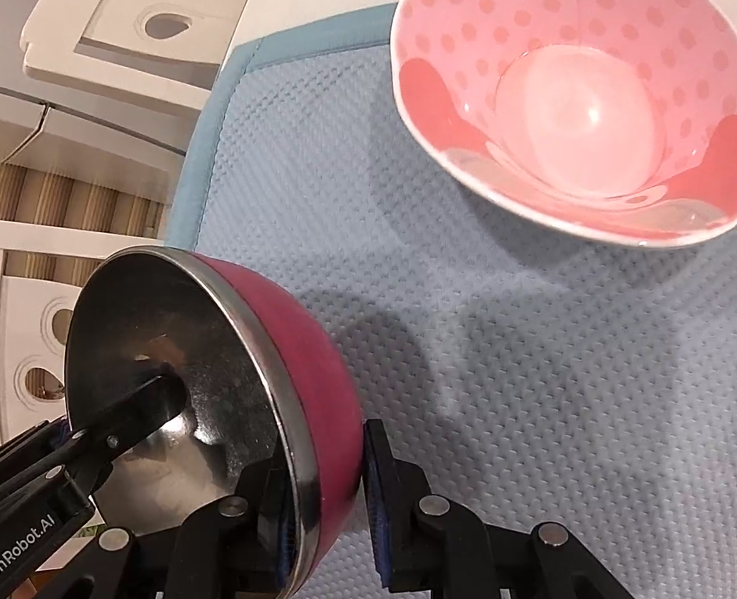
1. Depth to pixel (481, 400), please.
Approx. 5.8 inches.
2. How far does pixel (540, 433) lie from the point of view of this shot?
Approx. 5.3 inches.
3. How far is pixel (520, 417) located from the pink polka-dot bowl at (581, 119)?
Approx. 4.8 inches.
